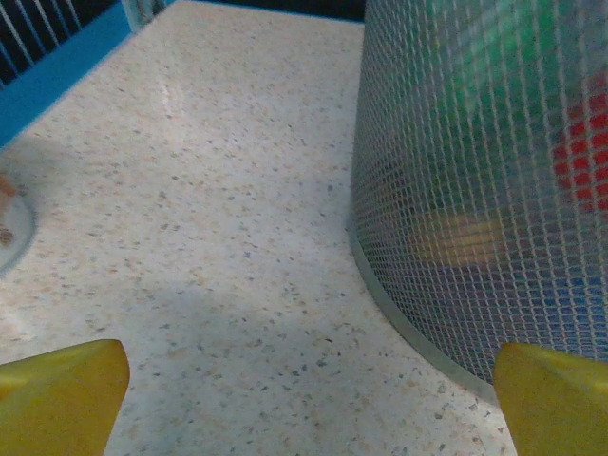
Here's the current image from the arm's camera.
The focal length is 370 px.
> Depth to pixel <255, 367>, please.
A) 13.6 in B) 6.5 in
B) 6.5 in
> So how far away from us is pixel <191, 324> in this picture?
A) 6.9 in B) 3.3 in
A) 6.9 in
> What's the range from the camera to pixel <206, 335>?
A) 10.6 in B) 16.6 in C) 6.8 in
C) 6.8 in
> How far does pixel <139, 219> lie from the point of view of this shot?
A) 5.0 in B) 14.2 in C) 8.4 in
C) 8.4 in
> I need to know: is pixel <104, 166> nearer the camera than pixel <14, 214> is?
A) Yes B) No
B) No
